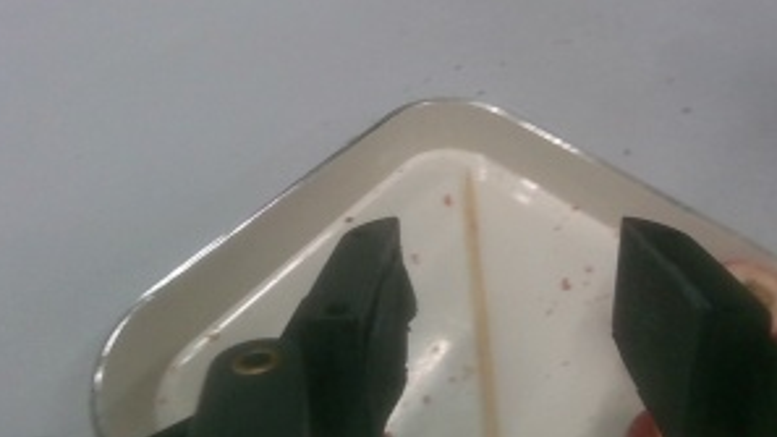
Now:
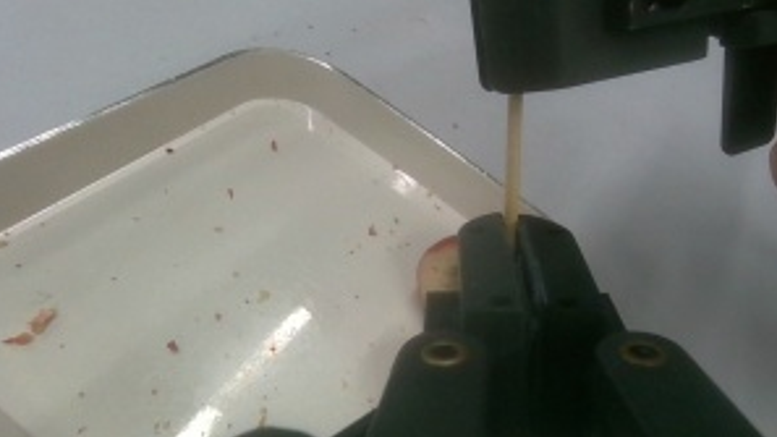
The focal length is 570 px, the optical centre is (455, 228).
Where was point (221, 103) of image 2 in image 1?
[389, 163]
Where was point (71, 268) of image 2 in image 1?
hidden
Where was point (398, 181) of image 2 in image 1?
[582, 224]
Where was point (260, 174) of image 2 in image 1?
[439, 233]
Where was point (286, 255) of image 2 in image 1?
[482, 322]
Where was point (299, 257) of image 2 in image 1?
[496, 323]
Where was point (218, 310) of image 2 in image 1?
[425, 392]
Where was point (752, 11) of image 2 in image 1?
moved
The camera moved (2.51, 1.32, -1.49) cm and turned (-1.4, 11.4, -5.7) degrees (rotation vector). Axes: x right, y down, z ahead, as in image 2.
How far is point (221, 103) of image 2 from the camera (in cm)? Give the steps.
Same point in image 1: (389, 163)
Lens distortion: small
Without the rotation = (389, 163) rotated by (1.4, -11.4, 5.7) degrees = (277, 133)
Shift in x = 277 − 221 = 56 px
Pixels from centre = 277 − 455 = -178 px
Depth = (focal length × move right − pixels from centre × move ahead) / shift = (570 × 2.51 − (-178) × (-1.49)) / 56 = (1430.7 − 265.22) / 56 = 1165.48 / 56 = 20.8 cm
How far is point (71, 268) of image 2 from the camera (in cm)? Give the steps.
Same point in image 1: hidden, so can't triangulate
Depth by eye ≈ 14.9 cm
